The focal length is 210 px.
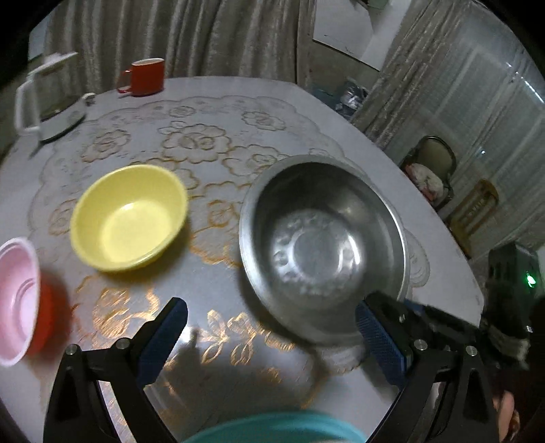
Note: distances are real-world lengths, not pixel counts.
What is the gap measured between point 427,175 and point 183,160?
6.462 ft

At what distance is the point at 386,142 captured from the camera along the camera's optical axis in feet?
6.242

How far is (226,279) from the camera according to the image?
0.604 feet

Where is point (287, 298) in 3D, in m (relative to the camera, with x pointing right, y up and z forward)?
(0.015, -0.052, 0.177)

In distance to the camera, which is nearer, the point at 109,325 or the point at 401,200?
the point at 109,325

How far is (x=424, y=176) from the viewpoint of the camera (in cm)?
141.8

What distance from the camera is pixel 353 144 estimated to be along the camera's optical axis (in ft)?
1.422

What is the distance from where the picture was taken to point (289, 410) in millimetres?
132

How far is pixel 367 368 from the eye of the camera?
0.551ft

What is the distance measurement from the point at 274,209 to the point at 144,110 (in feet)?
1.172

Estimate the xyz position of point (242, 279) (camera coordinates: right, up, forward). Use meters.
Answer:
(-0.026, -0.038, 0.189)

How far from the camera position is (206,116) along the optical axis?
330mm

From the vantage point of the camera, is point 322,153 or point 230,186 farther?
point 322,153

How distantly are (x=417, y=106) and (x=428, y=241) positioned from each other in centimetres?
217.5

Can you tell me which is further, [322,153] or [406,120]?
[406,120]

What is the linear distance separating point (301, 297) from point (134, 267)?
143mm

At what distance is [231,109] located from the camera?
37.0cm
